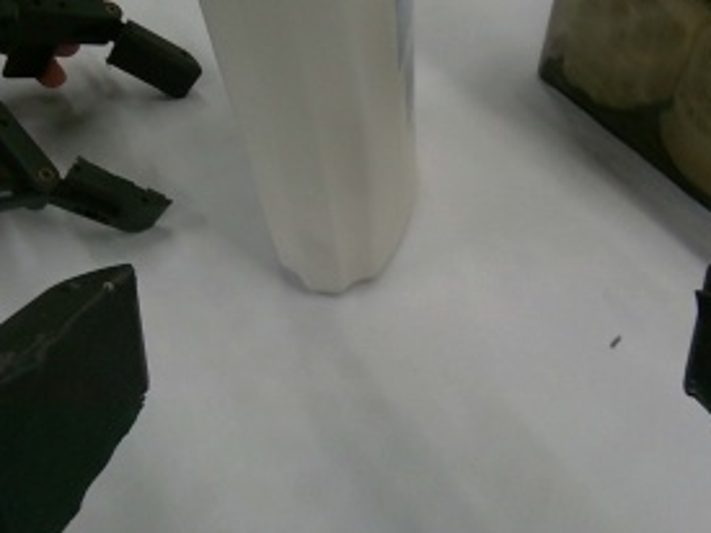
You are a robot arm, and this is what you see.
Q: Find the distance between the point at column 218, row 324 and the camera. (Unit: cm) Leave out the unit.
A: 22.1
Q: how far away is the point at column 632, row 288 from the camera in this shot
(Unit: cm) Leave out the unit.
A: 21.4
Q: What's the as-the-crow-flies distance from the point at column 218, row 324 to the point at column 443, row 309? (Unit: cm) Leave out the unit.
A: 8.7
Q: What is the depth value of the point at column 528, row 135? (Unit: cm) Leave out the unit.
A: 25.8
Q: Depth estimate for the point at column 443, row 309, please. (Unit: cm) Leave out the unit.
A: 21.6
